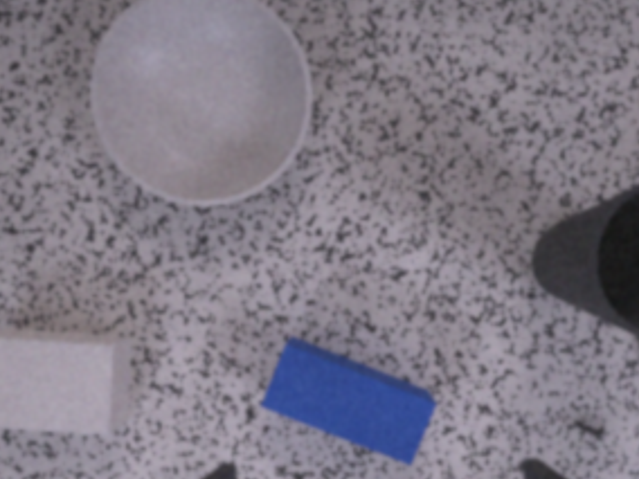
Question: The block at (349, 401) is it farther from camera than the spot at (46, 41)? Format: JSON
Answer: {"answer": false}

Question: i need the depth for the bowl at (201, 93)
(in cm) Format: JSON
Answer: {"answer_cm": 31.5}

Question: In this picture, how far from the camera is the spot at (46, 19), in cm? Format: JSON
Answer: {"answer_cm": 32.6}

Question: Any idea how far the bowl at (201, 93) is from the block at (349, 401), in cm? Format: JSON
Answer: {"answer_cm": 18.5}

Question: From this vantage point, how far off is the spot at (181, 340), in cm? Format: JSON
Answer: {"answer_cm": 31.4}

